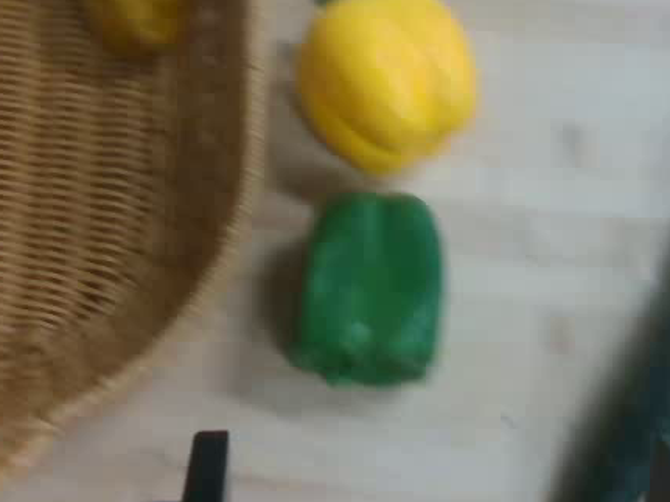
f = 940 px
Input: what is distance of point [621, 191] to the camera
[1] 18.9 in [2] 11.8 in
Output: 1
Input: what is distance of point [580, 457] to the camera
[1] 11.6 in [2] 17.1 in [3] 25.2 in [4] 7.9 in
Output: 2
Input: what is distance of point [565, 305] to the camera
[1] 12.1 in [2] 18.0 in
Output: 2
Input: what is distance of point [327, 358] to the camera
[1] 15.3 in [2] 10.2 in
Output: 1
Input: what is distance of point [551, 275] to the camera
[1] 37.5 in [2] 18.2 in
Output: 2
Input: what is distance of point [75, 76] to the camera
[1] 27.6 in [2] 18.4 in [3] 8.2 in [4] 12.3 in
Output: 2
